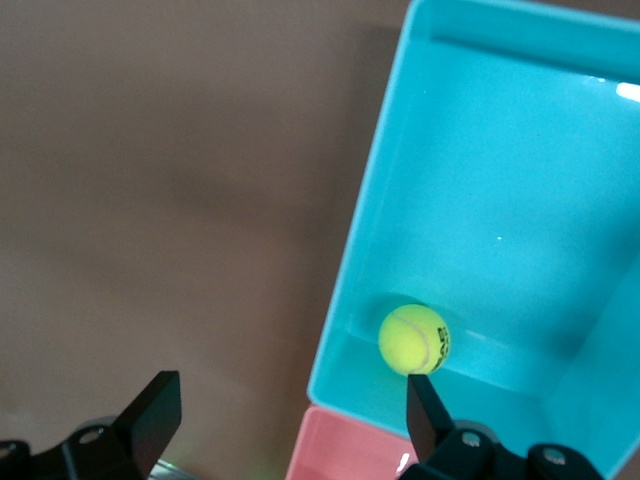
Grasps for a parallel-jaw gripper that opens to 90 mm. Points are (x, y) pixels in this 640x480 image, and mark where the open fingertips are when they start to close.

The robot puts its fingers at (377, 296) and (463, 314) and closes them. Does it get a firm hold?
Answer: No

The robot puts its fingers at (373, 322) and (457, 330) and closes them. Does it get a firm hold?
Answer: Yes

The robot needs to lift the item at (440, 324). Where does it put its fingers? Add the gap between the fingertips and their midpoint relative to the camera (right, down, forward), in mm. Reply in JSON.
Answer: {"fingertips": [[369, 326], [461, 339]], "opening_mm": 84, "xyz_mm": [85, 85, 360]}

